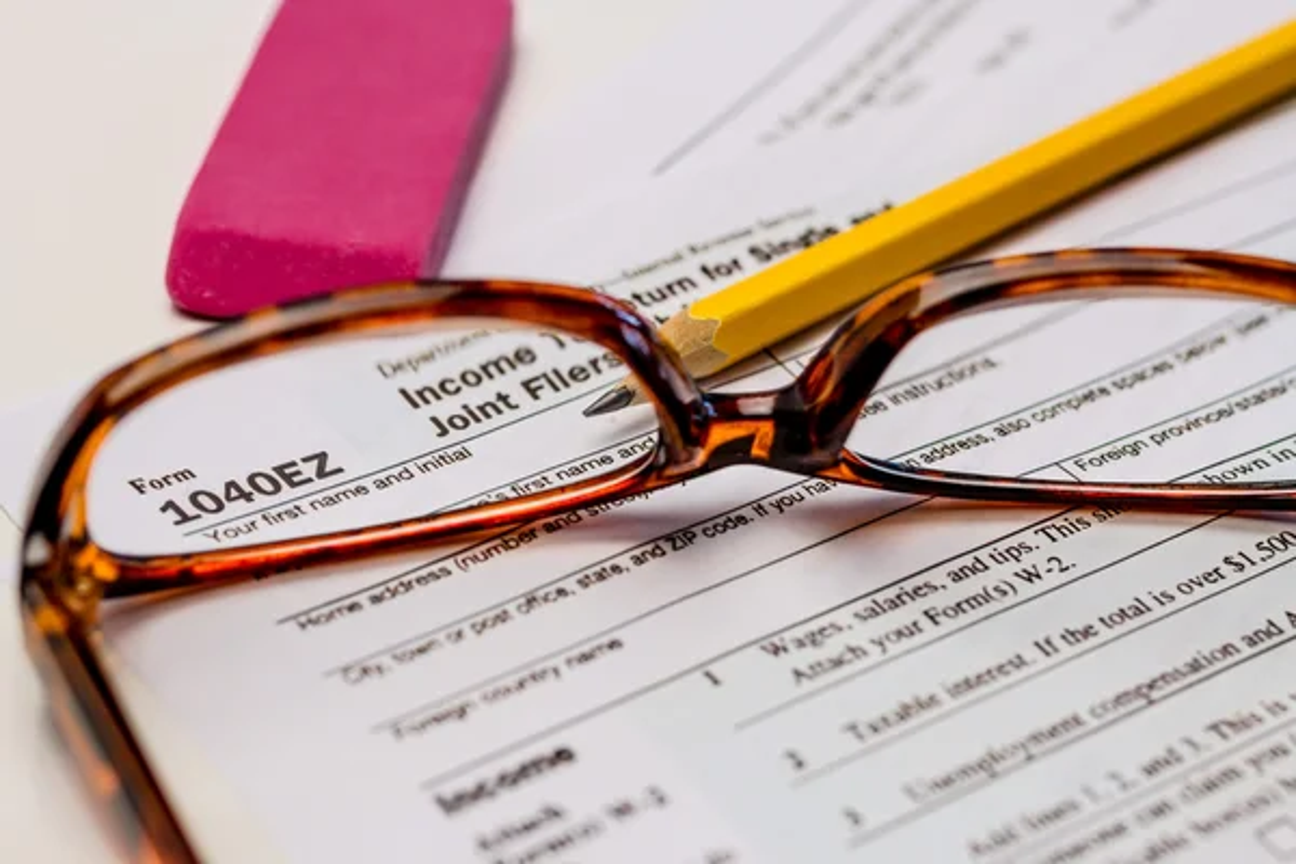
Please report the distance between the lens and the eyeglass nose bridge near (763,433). 11.9 in.
